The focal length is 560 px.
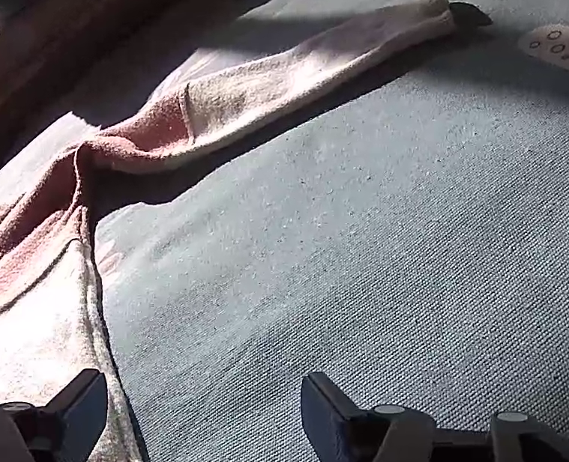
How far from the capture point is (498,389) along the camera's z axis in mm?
164

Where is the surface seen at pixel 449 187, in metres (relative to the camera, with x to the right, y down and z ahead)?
(0.073, -0.019, 0.239)

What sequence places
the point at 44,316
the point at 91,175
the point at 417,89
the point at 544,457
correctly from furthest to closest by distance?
the point at 91,175 > the point at 44,316 > the point at 417,89 > the point at 544,457

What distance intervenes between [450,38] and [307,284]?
195 mm

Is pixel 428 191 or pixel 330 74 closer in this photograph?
pixel 428 191

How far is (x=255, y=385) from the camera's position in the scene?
220 millimetres

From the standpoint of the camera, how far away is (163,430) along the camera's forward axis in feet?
0.747

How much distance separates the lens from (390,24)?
36.8 centimetres

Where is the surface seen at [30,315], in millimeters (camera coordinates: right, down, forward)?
(-179, 60, 365)

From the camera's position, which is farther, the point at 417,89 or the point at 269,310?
the point at 417,89

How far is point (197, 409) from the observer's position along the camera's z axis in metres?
0.227

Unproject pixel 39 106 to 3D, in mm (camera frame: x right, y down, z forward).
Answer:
(-479, -253, 1014)

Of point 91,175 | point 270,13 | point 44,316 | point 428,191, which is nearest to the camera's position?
point 428,191

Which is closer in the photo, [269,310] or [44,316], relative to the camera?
[269,310]

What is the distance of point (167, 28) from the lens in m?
0.848

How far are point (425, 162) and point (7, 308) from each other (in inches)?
12.83

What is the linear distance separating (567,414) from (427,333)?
63mm

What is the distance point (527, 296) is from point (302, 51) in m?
0.293

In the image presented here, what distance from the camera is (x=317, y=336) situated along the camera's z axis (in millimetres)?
221

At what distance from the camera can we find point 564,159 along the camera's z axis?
213mm

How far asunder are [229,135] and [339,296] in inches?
7.26

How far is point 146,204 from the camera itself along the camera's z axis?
1.334ft

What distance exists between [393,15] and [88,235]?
0.283 metres
